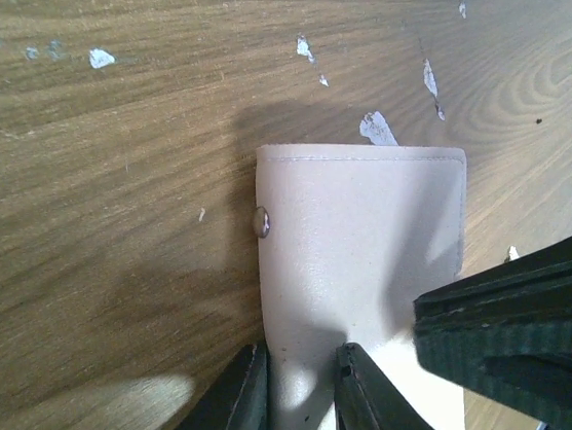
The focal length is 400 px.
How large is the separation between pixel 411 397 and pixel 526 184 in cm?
13.9

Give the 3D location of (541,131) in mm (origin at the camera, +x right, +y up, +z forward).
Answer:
(136, 45, 210)

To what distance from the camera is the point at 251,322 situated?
0.316 feet

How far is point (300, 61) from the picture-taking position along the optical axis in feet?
0.33

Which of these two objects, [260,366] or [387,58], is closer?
[260,366]

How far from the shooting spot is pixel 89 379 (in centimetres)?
7.4

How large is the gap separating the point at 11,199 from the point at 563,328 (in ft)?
0.32

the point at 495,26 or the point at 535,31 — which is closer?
the point at 495,26

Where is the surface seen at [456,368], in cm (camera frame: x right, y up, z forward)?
(4.0, -3.6, 9.2)

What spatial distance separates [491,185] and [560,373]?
10.1 centimetres

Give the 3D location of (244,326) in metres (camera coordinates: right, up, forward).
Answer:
(-0.010, -0.026, 0.095)

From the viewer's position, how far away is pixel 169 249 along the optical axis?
0.08 metres

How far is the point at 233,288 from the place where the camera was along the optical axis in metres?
0.09

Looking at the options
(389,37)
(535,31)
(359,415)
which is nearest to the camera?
(359,415)

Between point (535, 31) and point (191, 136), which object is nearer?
point (191, 136)

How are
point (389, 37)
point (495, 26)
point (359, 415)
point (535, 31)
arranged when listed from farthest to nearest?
point (535, 31)
point (495, 26)
point (389, 37)
point (359, 415)

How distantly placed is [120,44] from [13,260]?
0.04 metres

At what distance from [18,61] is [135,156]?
0.075 ft

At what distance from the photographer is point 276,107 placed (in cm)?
9.7

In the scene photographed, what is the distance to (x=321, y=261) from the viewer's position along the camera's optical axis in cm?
8.8

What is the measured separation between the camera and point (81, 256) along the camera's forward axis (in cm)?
7.2

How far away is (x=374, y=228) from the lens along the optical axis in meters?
0.10
